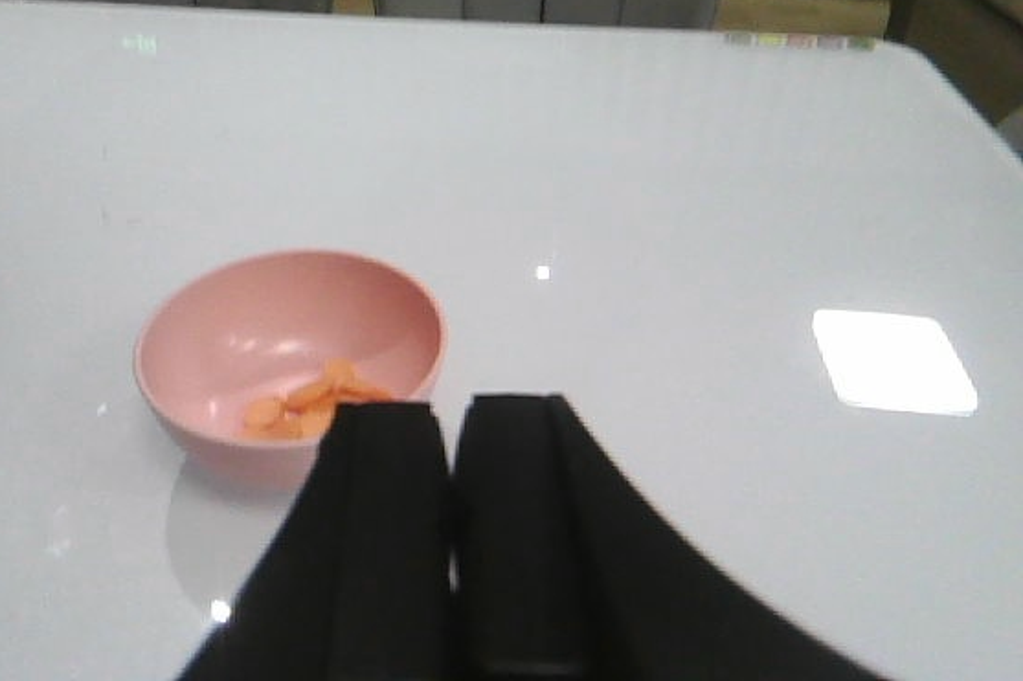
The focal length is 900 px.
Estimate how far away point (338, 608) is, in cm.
7.4
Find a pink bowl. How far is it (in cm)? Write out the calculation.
Position in the image: (254, 331)
Opposite edges: (171, 433), (403, 275)
Apparent size = √((403 − 171)² + (433 − 275)²) = 281 px
Actual size ≈ 13.1 cm
Depth = focal length × actual size / apparent size = 900 × 13.1 / 281 = 42.0 cm
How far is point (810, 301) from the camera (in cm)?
52.6
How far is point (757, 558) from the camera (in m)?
0.38
